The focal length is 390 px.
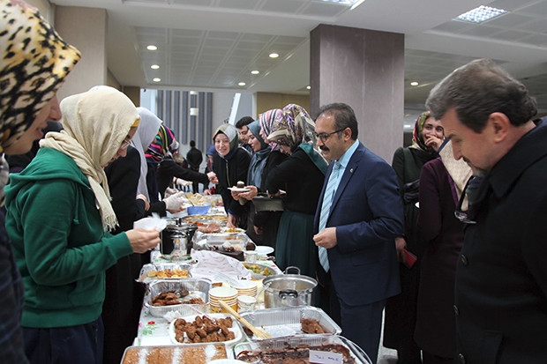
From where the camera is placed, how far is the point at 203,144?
51.8 feet

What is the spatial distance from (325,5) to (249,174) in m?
2.57

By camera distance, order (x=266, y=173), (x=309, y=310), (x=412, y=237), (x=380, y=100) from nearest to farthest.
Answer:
(x=309, y=310), (x=412, y=237), (x=266, y=173), (x=380, y=100)

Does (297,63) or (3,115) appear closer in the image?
(3,115)

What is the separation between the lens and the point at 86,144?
1.39 meters

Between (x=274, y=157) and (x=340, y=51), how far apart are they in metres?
3.29

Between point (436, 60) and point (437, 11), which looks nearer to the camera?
point (437, 11)

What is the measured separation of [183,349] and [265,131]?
2324 mm

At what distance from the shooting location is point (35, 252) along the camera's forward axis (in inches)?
45.4

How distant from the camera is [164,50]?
6934mm

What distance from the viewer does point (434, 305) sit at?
2.05 meters

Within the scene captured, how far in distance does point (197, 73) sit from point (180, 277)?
7367 mm

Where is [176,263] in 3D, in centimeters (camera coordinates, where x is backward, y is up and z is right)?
(-227, -47, -56)

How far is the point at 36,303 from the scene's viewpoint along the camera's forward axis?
1219 millimetres

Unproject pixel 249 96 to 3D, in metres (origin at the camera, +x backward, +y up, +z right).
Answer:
(-11.84, 2.58, -0.73)

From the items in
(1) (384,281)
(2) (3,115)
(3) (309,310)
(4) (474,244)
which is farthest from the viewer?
(1) (384,281)

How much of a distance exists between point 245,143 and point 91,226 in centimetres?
333

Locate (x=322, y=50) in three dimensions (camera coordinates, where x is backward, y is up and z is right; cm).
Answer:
(-556, 186, 69)

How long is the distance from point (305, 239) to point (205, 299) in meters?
0.94

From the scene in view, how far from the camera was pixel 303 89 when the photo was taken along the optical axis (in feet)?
34.4

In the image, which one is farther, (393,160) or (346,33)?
(346,33)

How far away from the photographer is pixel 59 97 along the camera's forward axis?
5137 mm

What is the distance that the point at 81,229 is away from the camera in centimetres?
128
